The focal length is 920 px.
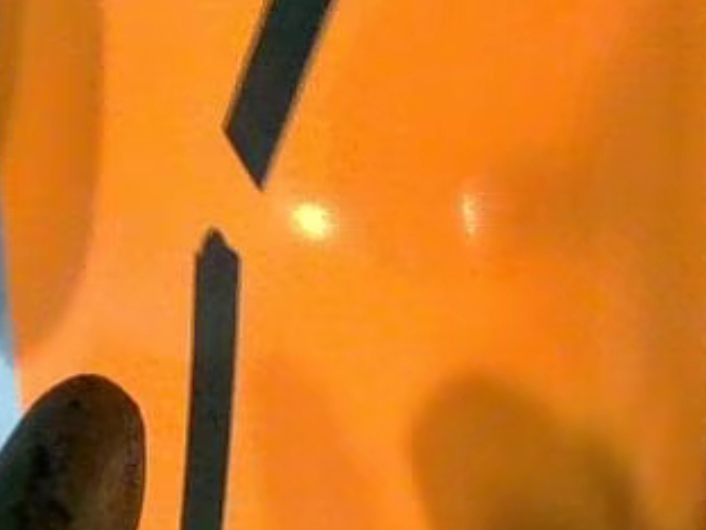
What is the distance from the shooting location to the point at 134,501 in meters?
0.09

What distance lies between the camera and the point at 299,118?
0.12 meters

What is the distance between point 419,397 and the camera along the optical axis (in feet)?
0.34

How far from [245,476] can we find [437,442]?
4.7 centimetres

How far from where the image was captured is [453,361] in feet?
0.32

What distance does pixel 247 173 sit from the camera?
136 millimetres

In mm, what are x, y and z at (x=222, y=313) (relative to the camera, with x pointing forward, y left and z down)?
(143, 21, 8)

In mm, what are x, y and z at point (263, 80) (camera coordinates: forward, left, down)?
(131, 13, -26)

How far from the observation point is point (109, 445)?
8.4cm

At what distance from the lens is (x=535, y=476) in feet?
0.28

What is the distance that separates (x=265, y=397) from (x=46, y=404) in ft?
0.16

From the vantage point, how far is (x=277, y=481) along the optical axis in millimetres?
129

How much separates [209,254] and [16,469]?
0.08 meters

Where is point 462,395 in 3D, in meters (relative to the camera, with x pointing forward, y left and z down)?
(0.096, -0.011, 0.014)

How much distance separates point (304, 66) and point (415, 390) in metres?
0.05

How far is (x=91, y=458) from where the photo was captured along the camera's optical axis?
0.08 m
